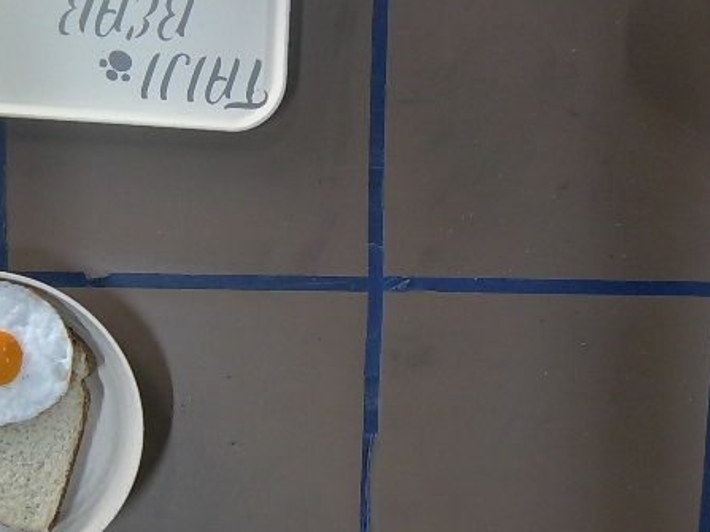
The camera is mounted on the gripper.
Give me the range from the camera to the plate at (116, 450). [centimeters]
Roughly 48.1 centimeters.
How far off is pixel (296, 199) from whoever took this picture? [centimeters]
Roughly 48.7 centimeters.
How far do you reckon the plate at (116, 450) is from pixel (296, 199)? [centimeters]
Roughly 20.3 centimeters.
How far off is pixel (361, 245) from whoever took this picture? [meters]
Roughly 0.492 meters.
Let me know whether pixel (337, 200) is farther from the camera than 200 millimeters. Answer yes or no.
Yes.
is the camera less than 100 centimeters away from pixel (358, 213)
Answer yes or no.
Yes.
